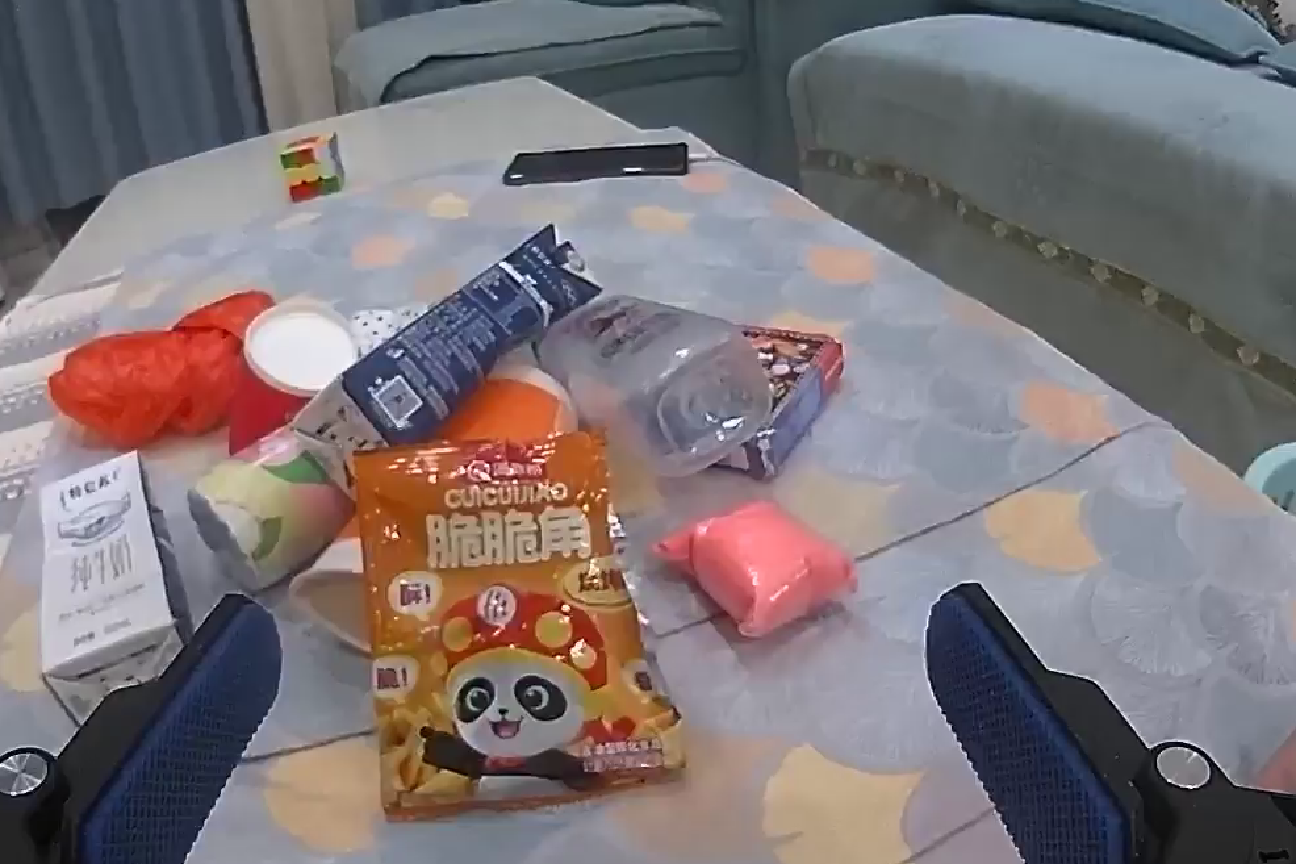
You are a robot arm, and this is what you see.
Looking at the blue carton near <460, 342>, how wide is it? Measure in inches. Leave out the unit.
Answer:
1.3
How far back from the lens is the phone near <598, 161>? Measure in inches. Leave out the unit.
Answer:
27.7
Please determine how far apart the cloth-covered table near <933, 835> and the orange panda snack bag near <506, 625> are. Measure in inches. Leave out the unit.
Answer:
5.3
If you measured straight from the blue carton near <460, 342> to the pink packet near <756, 566> with a ruler, what would you get? Measure in inches. Leave out the unit.
Answer:
5.1
Which is nearer to the camera, would you say: the puzzle cube near <309, 165> or the red plastic bag near <151, 382>?
Answer:
red plastic bag
Estimate the camera's range to the white milk carton near <105, 579>. Measure in inches. Leave out the unit.
Answer:
9.8
Which of these is closer to the viewer: the pink packet near <756, 566> or the cloth-covered table near <933, 835>?
Answer:
cloth-covered table
